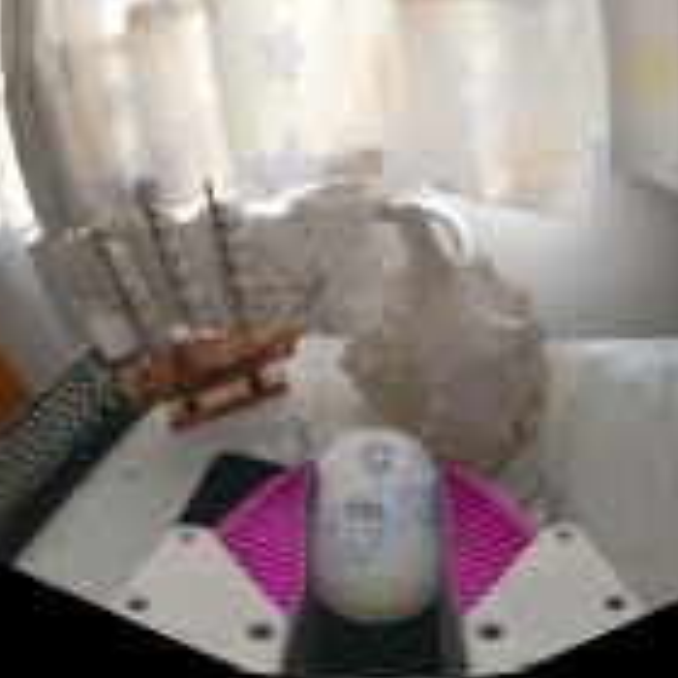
Any idea how far the spot at [530, 486] is from the spot at [670, 12], in centimeters?
57
distance from camera to the spot at [389, 16], in centimeters?
39
The spot at [530, 486] is how far from the camera, in centimeters?
30
Kindly provide the distance between the spot at [389, 16] and the spot at [544, 234]. Measure in centimeters.
40
50 cm: is the spot at [544, 234] farther than that from the camera? Return a boolean.
true
whats closer to the camera the spot at [462, 370] or the spot at [254, 307]
spot at [462, 370]
What's the camera depth reading for the spot at [472, 317], in centimeters?
28
depth of the spot at [670, 12]
Measure in centimeters.
26
